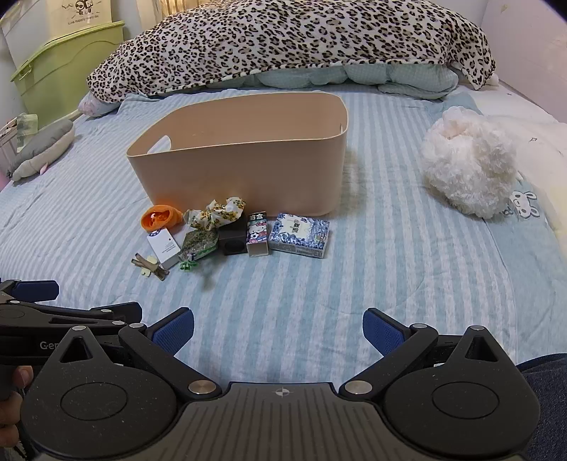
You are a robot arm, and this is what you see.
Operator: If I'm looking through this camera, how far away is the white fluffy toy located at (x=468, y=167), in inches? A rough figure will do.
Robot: 11
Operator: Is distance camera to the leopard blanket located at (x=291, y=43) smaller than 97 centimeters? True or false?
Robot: True.
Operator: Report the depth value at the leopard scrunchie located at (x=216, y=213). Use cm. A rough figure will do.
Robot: 28
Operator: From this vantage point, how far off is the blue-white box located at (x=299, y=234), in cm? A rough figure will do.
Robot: 30
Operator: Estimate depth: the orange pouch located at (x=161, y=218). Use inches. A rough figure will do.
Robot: 13
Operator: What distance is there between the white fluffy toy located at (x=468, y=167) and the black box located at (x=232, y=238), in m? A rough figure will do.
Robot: 0.33
